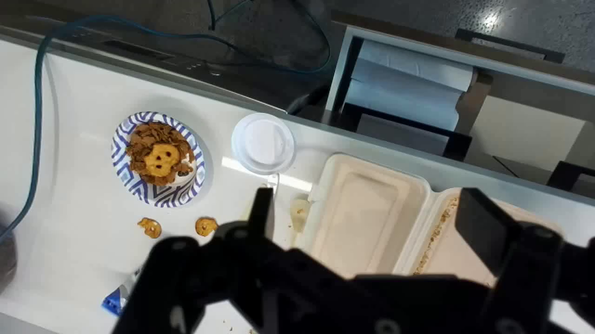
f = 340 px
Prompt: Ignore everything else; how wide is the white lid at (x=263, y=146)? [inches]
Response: 3.6 in

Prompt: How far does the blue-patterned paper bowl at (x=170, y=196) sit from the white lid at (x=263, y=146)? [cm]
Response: 17.1 cm

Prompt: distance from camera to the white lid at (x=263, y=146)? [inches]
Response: 19.8 in

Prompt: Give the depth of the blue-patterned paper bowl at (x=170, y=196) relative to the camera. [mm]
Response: 536 mm

